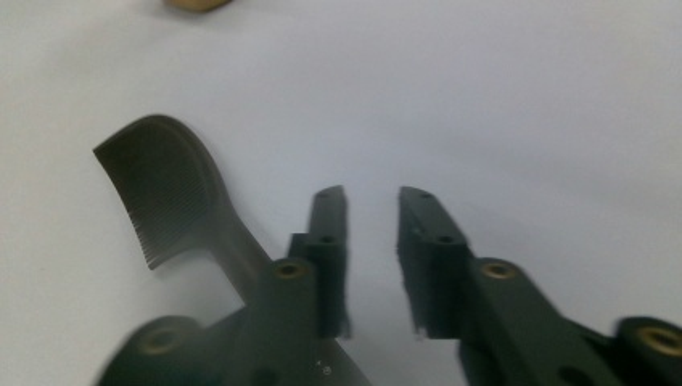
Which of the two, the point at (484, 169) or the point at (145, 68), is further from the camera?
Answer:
That would be the point at (145, 68).
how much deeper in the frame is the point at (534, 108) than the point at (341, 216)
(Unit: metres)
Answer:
Looks like 0.097 metres.
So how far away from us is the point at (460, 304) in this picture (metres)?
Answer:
0.075 metres or so.
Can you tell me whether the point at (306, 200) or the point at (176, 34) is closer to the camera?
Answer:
That's the point at (306, 200).
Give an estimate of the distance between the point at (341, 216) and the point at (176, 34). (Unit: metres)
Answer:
About 0.258 metres.
